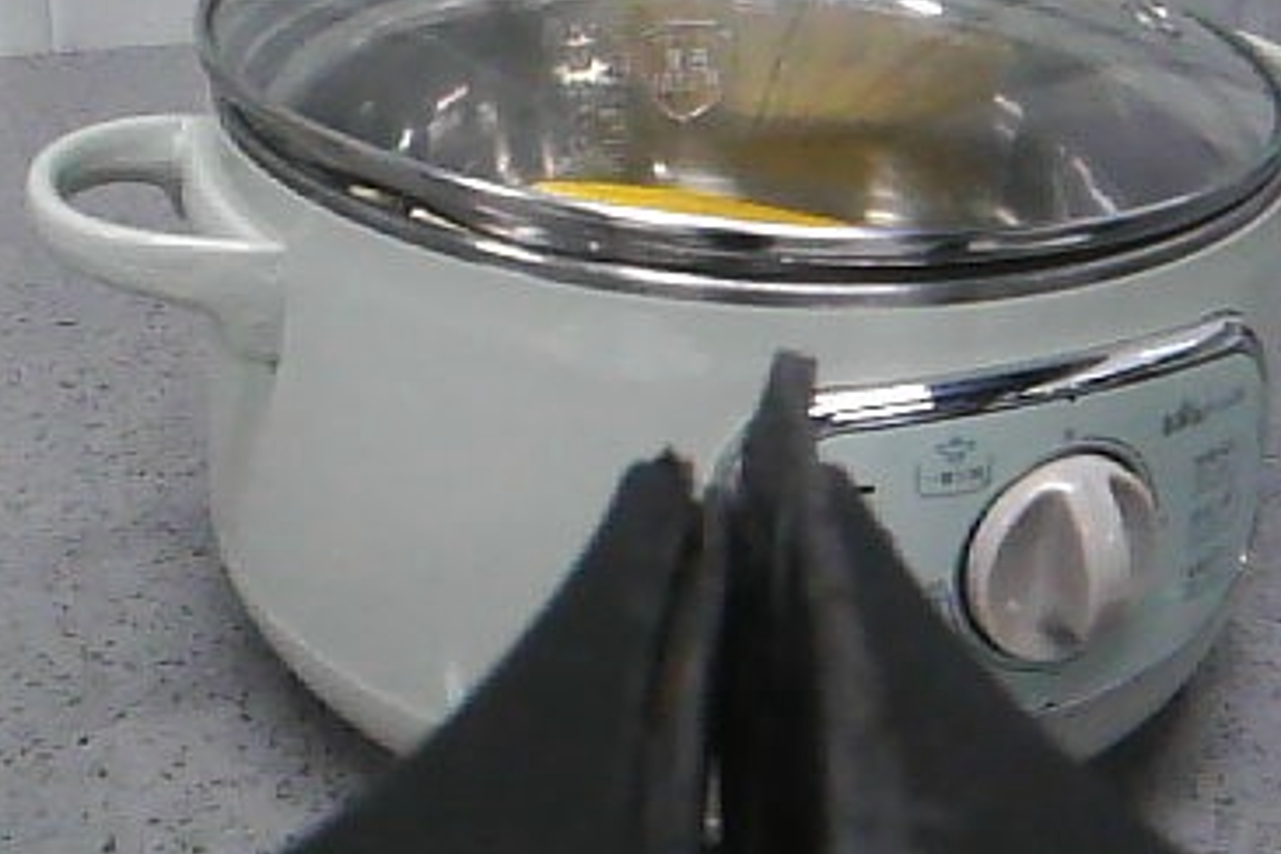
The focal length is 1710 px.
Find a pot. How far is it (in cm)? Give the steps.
Position in the image: (1037, 306)
Edges: (53, 250), (1278, 262)
Size in pixels = √((1278 - 53)² + (262 - 250)²) = 1225 px
Actual size ≈ 23.3 cm
Distance = focal length · actual size / size in pixels = 1710 · 23.3 / 1225 = 32.5 cm
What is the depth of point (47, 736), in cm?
36.8
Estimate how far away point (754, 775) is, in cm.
10.0
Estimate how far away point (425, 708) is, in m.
0.325
